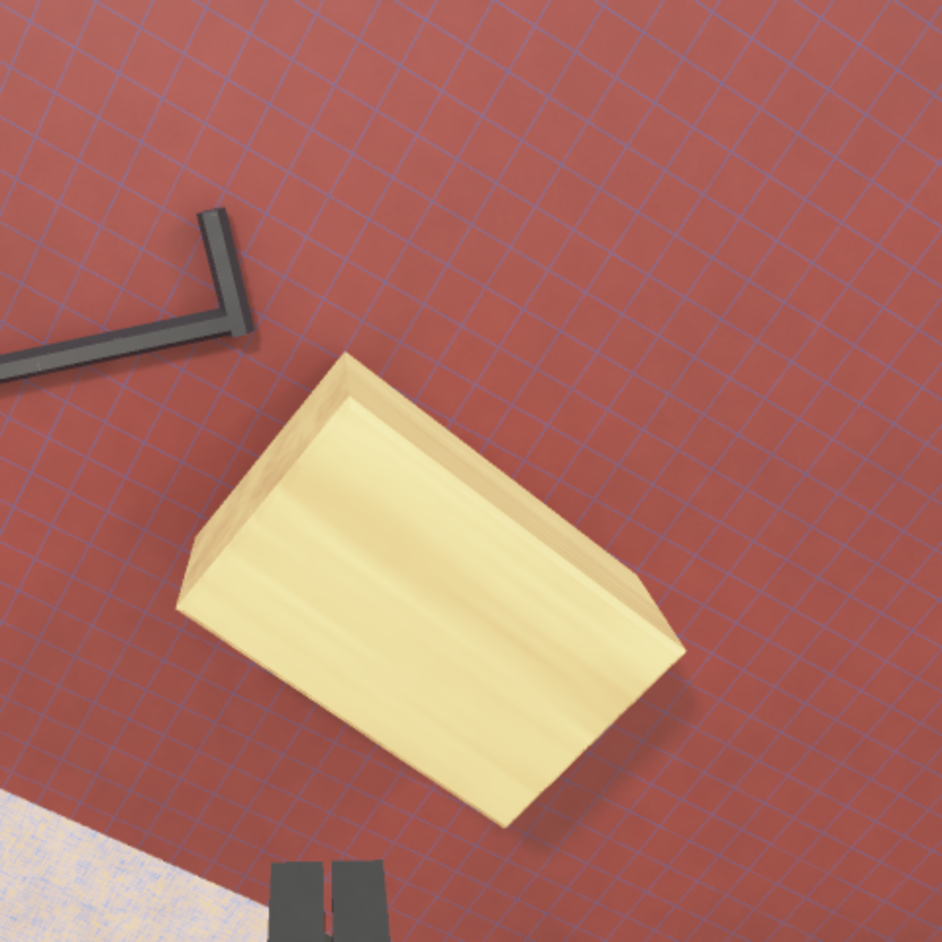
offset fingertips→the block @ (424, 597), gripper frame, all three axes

Right: 0.019 m / up: 0.005 m / forward: 0.070 m.

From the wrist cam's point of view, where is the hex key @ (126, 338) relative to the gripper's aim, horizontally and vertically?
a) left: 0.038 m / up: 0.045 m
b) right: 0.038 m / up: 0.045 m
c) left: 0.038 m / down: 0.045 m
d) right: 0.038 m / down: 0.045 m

a)

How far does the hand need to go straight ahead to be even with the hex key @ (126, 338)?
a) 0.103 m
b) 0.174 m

a)

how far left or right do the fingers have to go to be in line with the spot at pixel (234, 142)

Left: 0.016 m.

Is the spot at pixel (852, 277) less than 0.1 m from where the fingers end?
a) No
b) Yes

a)

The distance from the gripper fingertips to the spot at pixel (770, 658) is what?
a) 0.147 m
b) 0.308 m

a)

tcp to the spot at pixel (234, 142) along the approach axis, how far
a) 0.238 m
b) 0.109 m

b)

